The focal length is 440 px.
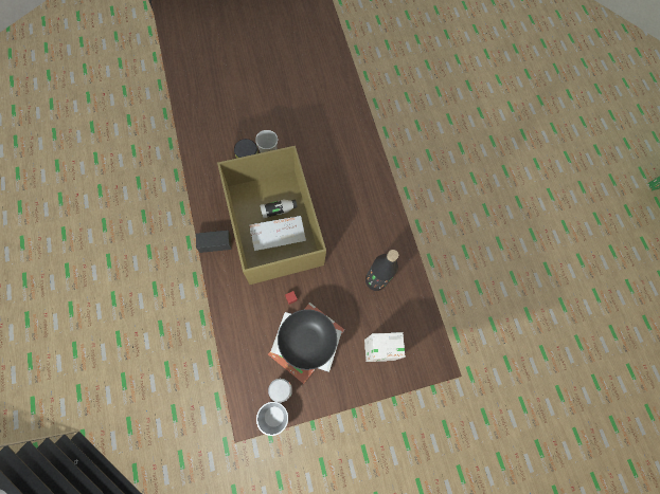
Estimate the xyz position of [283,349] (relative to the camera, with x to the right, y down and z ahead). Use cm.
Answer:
(-14.0, 30.8, 130.8)

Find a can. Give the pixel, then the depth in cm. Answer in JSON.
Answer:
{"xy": [245, 148], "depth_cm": 158.6}

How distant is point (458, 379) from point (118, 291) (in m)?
1.799

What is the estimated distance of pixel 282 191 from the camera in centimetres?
157.7

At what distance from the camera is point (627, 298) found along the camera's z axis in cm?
239.9

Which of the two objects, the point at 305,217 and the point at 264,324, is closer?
the point at 264,324

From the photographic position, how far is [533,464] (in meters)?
2.110

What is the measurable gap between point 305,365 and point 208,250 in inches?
20.23

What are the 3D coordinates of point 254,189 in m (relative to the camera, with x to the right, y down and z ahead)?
(-0.272, -0.206, 1.573)

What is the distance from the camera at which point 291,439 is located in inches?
81.97

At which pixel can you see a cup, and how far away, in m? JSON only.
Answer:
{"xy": [266, 141], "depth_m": 1.589}

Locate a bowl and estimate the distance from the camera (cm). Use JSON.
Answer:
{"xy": [307, 340], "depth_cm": 134.7}

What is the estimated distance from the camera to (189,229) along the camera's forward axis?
7.794ft

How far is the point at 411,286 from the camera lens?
1.500m

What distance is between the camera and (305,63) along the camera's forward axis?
1760 millimetres

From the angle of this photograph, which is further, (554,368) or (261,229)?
(554,368)

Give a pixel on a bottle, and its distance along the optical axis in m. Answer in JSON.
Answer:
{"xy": [382, 271], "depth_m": 1.292}

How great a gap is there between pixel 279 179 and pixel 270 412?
0.796 meters

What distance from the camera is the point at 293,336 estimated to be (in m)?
1.347

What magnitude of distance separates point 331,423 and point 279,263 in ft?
3.720

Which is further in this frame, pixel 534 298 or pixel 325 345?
pixel 534 298
